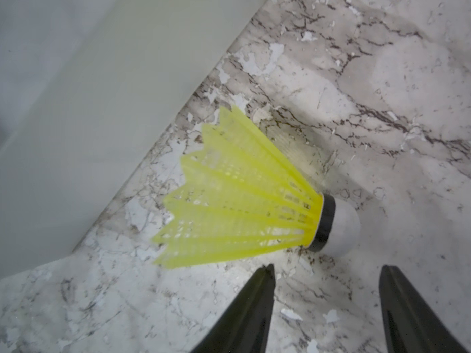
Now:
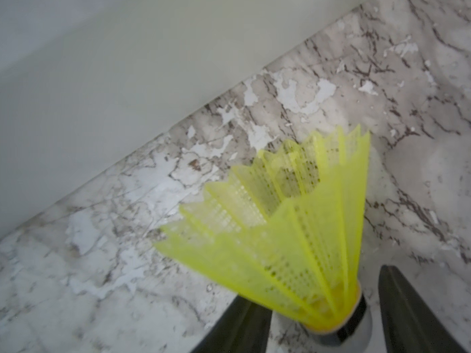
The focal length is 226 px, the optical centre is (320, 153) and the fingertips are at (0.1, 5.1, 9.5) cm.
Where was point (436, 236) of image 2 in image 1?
[399, 130]
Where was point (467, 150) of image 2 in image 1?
[403, 53]
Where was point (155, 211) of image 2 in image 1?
[181, 182]
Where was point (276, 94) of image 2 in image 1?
[241, 68]
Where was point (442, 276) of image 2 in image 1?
[415, 160]
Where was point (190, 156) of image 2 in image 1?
[194, 134]
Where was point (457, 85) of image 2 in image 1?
[377, 8]
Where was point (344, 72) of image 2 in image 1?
[286, 32]
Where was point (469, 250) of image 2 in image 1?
[431, 132]
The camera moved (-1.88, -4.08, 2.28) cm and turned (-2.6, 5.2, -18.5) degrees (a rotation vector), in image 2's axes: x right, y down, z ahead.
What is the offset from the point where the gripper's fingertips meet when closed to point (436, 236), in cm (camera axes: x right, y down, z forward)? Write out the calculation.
Same point in image 1: (399, 130)
Lens distortion: small
Without the rotation = (399, 130) rotated by (2.6, -5.2, 18.5) degrees = (382, 143)
Shift in y = 143 - 236 = -93 px
Pixels from centre = 143 - 153 = -10 px
Depth = (focal length * move down - pixels from centre * move ahead) / shift = (226 * (-4.08) - (-10) * 2.28) / (-93) = (-922.08 - (-22.8)) / (-93) = -899.28 / (-93) = 9.7 cm
Right of the camera: about 5.0 cm
Down from the camera: about 3.3 cm
From the fingertips = (right, down, depth) - fingertips = (5.0, 3.3, 9.7) - (0.1, 5.1, 9.5) = (4.9, -1.8, 0.2) cm
If I closed now, would that point be between the fingertips? maybe
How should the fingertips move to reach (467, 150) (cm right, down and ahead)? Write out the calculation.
Same point in image 1: (403, 53)
Lens distortion: small, but non-square pixels can throw off triangulation
Depth: about 10.5 cm
Right of the camera = (x - centre x) * depth / focal length = (467 - 320) * 10.5 / 226 = 6.8 cm
Down from the camera = (y - centre y) * depth / focal length = (150 - 153) * 10.5 / 226 = -0.1 cm
From the fingertips = (right, down, depth) - fingertips = (6.8, -0.1, 10.5) - (0.1, 5.1, 9.5) = (6.7, -5.2, 1.0) cm
If I closed now, would that point be between the fingertips? no
